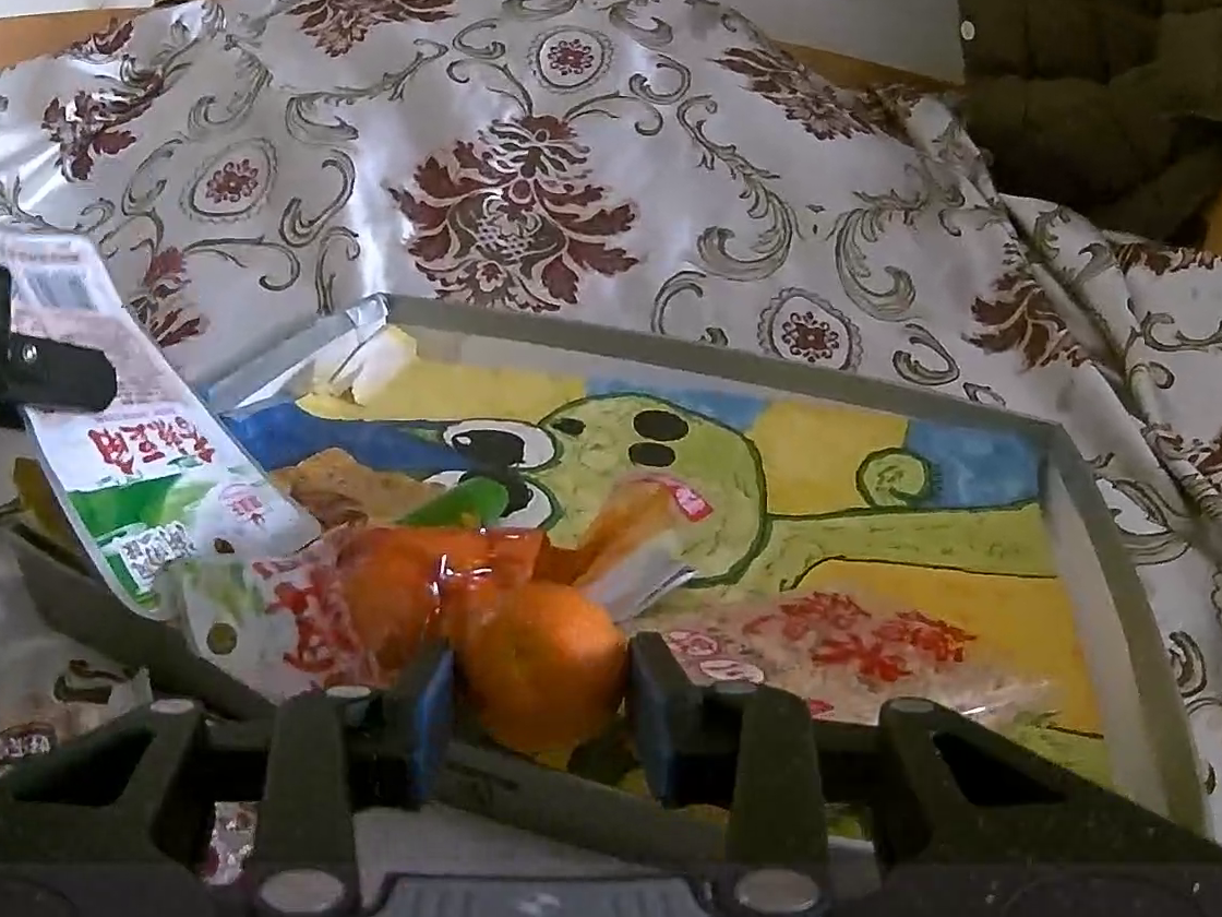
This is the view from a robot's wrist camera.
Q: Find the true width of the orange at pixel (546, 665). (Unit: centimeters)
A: 2.8 cm.
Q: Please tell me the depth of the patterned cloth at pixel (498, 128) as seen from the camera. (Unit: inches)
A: 20.9 in.
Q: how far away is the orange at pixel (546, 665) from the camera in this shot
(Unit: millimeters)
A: 126 mm.
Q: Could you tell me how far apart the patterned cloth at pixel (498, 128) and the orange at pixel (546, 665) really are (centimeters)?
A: 48.4 cm.
